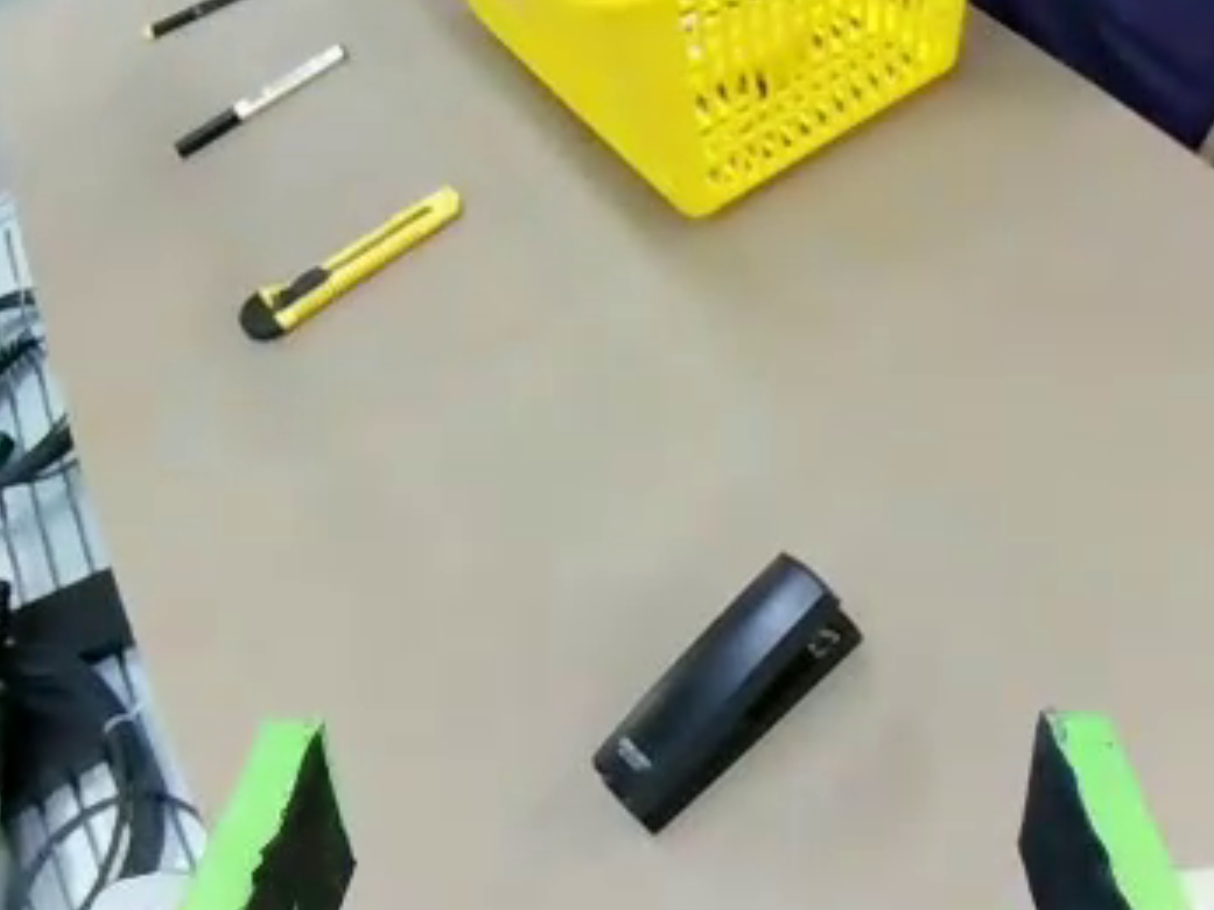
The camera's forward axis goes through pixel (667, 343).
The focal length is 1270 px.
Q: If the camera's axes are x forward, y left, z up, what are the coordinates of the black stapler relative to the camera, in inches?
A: (18.5, -1.7, -4.4)
